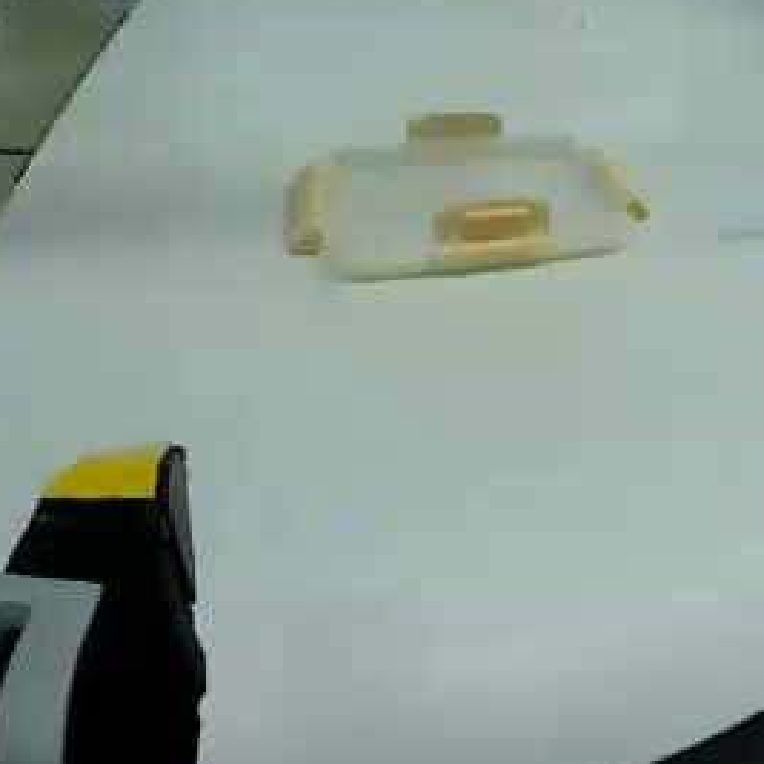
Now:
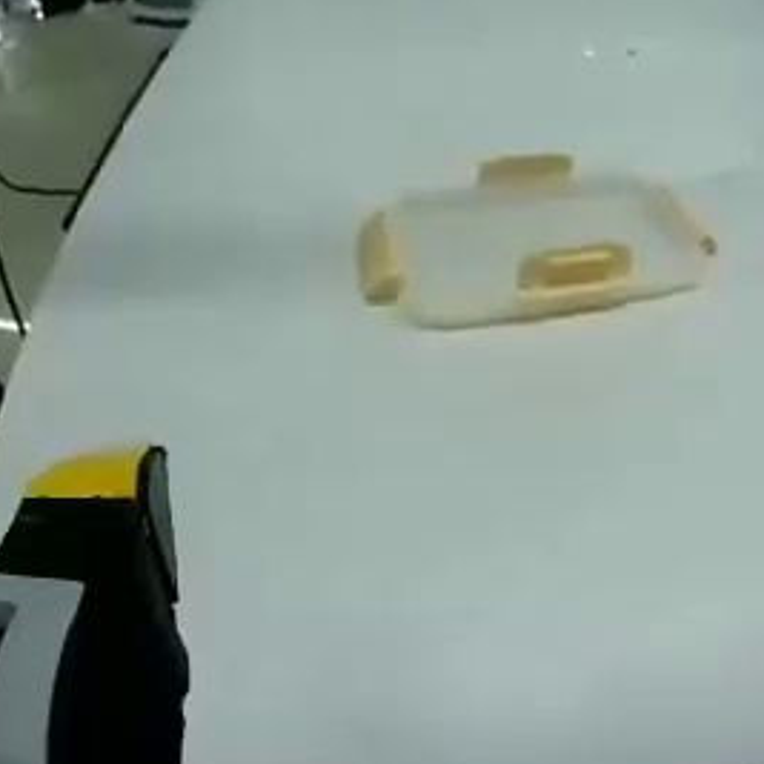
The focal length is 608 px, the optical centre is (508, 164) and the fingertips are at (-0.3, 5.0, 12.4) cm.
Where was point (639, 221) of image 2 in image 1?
[565, 183]
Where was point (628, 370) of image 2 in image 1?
[545, 327]
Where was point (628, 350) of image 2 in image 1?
[552, 308]
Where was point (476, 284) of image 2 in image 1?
[397, 238]
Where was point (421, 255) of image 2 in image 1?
[344, 209]
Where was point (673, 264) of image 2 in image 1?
[599, 226]
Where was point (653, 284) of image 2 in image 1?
[578, 245]
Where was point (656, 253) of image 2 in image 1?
[581, 214]
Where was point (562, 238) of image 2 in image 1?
[482, 194]
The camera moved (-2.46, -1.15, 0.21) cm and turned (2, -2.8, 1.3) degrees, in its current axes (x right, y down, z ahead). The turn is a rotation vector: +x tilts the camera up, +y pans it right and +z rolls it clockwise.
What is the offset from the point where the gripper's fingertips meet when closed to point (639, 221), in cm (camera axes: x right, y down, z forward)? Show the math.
Same point in image 1: (565, 183)
Lens distortion: too large to triangulate
Depth: about 37.0 cm
Right of the camera = (x - centre x) * depth / focal length = (639 - 508) * 37.0 / 608 = 8.0 cm
Down from the camera = (y - centre y) * depth / focal length = (221 - 164) * 37.0 / 608 = 3.5 cm
From the fingertips = (right, down, depth) - fingertips = (8.0, 3.5, 37.0) - (-0.3, 5.0, 12.4) = (8.3, -1.5, 24.6) cm
Is that point where the fingertips would close? no
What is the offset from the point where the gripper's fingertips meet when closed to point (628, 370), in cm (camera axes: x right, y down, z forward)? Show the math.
Same point in image 1: (545, 327)
Lens distortion: too large to triangulate
Depth: about 27.5 cm
Right of the camera: about 5.7 cm
Down from the camera: about 9.8 cm
From the fingertips = (right, down, depth) - fingertips = (5.7, 9.8, 27.5) - (-0.3, 5.0, 12.4) = (6.0, 4.8, 15.1) cm
Is that point where the fingertips would close? no
